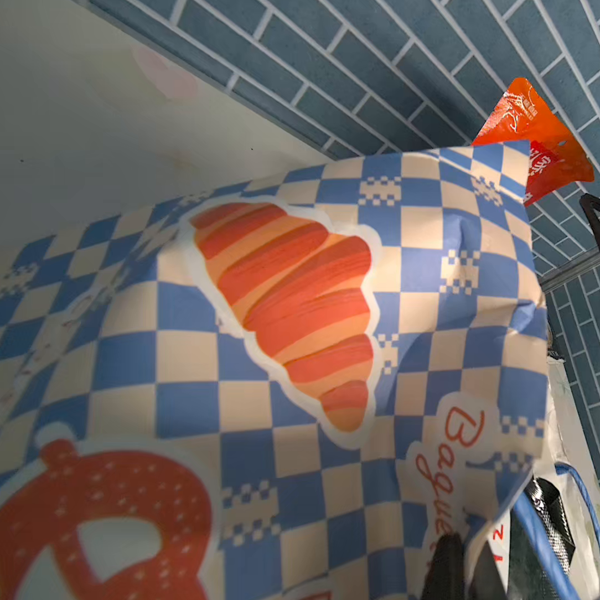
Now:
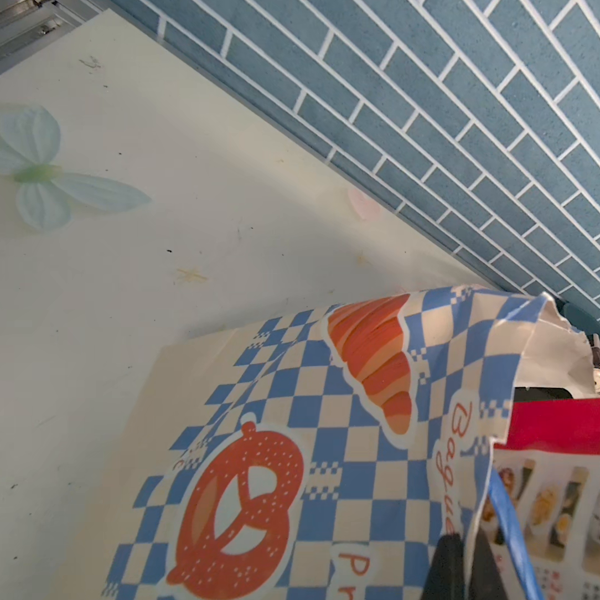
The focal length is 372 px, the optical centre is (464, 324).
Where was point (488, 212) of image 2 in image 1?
[360, 87]
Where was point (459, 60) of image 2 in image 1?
out of view
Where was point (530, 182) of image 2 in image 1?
[409, 40]
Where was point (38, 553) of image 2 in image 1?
out of view
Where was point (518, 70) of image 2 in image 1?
out of view
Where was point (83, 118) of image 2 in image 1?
out of view
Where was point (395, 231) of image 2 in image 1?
[229, 117]
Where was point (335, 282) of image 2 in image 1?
[141, 200]
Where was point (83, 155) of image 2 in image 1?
out of view
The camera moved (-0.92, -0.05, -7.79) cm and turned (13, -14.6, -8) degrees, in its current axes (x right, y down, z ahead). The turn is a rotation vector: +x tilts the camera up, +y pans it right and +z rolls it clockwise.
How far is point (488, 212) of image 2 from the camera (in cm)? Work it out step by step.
Same point in image 1: (360, 87)
Lens distortion: small, but non-square pixels can throw off triangulation
Depth by eye ≈ 61.5 cm
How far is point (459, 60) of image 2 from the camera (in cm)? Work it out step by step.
Same point in image 1: out of view, so can't triangulate
Depth by eye ≈ 45.1 cm
